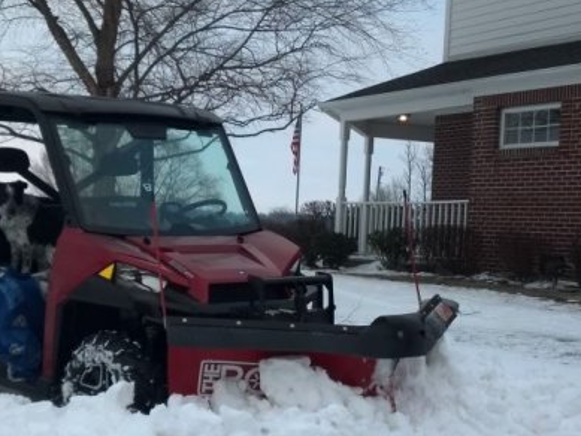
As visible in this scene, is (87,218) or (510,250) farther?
(510,250)

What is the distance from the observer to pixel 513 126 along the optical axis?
54.9 ft

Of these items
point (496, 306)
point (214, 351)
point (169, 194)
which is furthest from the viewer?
point (496, 306)

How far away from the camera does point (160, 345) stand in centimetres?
562

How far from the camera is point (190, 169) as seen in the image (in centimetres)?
650

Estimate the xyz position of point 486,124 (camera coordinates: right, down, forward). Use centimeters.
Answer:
(312, -149, 1683)

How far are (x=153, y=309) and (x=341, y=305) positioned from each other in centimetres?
766

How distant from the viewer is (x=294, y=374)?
5.24 m

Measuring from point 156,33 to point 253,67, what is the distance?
152 centimetres

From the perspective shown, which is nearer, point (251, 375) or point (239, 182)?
point (251, 375)

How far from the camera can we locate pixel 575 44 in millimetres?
17226

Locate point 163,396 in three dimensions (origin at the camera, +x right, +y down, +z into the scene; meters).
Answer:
(-0.66, 0.94, 5.33)

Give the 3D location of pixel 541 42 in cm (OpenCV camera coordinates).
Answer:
(435, -305, 1843)

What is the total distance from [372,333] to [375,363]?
1.54 feet

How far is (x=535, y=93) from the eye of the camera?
1608cm

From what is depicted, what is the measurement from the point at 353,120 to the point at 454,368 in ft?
46.8

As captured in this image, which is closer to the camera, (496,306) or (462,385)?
(462,385)

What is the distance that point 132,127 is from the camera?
20.7 feet

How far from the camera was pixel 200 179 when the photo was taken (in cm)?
649

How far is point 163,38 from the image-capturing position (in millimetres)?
15050

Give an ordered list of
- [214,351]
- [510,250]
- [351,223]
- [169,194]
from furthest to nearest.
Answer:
[351,223]
[510,250]
[169,194]
[214,351]

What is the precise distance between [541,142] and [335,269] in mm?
4289

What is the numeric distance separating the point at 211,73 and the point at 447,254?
4.91m
